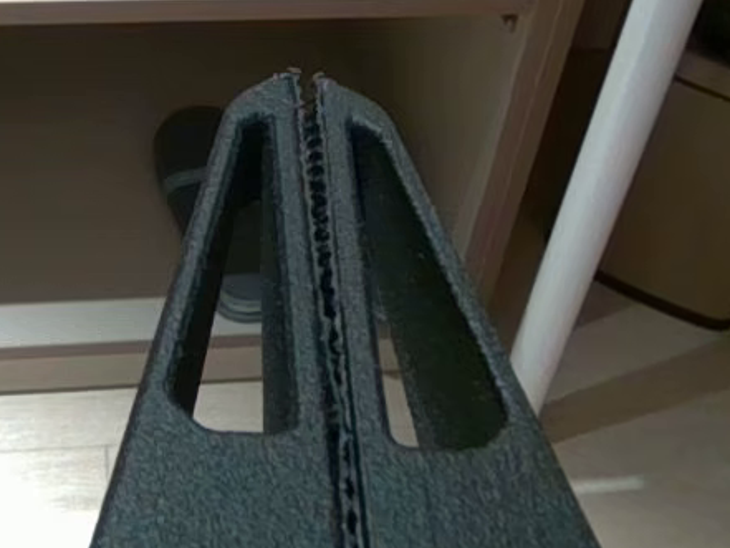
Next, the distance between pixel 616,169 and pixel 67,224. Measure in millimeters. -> Around 528 millimeters
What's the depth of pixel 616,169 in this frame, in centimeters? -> Around 76.1 centimeters
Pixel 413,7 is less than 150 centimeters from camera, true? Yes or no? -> Yes
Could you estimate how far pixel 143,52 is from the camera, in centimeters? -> Around 120.5 centimeters
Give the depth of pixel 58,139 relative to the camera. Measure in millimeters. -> Around 1091 millimeters
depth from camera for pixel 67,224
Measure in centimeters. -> Around 101.9 centimeters
